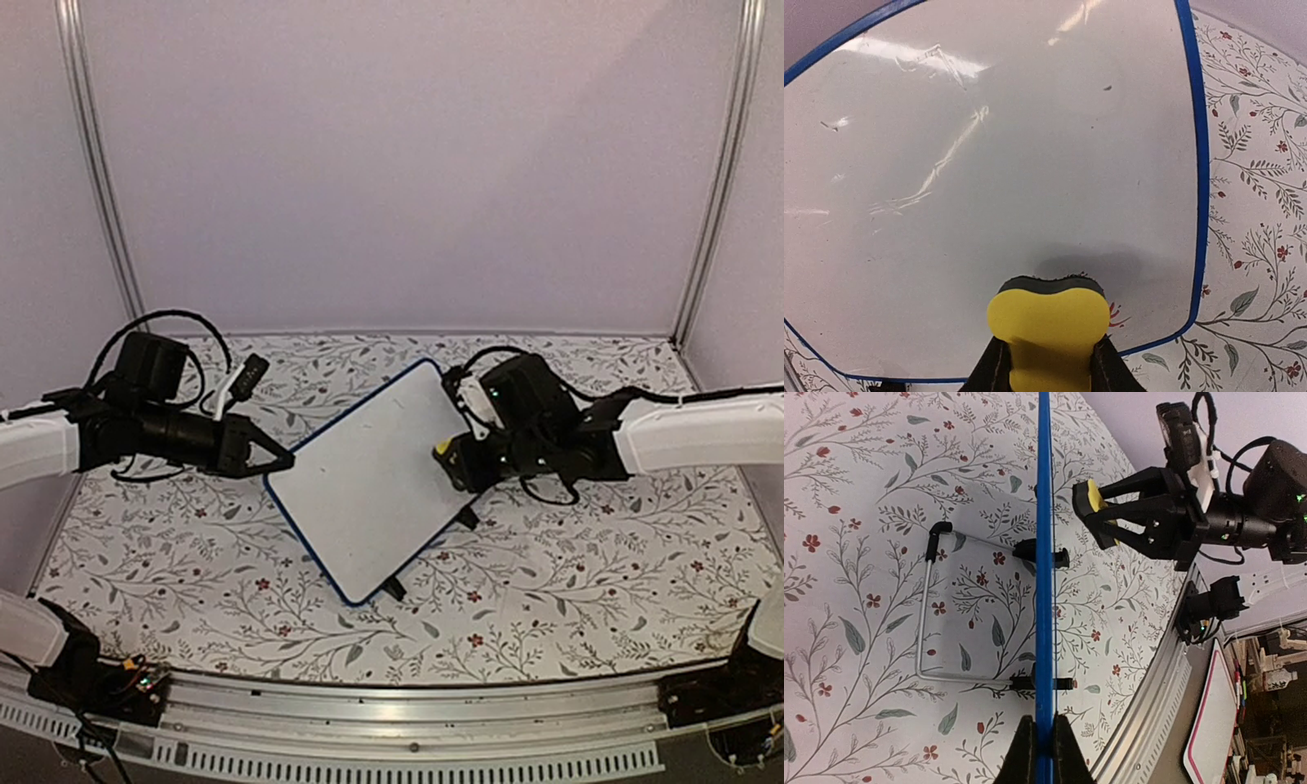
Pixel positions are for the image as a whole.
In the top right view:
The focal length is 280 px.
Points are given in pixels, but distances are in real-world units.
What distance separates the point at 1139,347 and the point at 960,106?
174 millimetres

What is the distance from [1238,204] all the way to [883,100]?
0.256 m

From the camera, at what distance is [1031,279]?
0.088m

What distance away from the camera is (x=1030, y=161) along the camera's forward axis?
0.101 meters

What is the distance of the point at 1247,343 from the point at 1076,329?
0.186 metres

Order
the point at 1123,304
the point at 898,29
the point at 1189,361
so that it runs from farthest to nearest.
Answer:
the point at 1189,361 → the point at 1123,304 → the point at 898,29

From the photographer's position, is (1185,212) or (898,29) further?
(1185,212)

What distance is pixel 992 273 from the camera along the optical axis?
12.0cm

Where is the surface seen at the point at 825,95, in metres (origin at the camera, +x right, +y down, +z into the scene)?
(-0.087, -0.039, 0.080)

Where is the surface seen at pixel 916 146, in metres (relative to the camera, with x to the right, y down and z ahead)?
(-0.049, -0.018, 0.095)

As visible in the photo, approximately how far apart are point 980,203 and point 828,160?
0.070 m

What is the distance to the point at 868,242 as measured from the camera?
10.9 cm

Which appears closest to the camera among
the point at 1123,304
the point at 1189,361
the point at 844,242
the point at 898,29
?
the point at 898,29

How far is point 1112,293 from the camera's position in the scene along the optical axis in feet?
0.429

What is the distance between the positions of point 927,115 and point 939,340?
12.6 centimetres

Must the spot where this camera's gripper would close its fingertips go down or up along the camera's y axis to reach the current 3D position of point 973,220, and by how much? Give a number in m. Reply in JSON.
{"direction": "up", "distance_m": 0.042}

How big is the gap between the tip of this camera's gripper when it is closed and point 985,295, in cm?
4.5

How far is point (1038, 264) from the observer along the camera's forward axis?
4.70 inches

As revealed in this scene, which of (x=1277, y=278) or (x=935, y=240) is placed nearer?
(x=935, y=240)

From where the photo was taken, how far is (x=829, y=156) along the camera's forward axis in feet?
0.299

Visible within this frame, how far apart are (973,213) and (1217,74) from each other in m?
0.307

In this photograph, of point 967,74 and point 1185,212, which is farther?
point 1185,212

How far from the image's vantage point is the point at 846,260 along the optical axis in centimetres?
11.3

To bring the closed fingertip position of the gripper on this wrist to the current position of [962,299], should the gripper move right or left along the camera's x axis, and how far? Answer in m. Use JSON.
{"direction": "left", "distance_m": 0.043}

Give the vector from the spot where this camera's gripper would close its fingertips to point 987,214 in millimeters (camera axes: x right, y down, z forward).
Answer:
(-25, -45, 15)

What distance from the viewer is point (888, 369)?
15.5 cm

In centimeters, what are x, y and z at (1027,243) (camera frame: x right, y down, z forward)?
(-0.8, 2.0, 11.5)
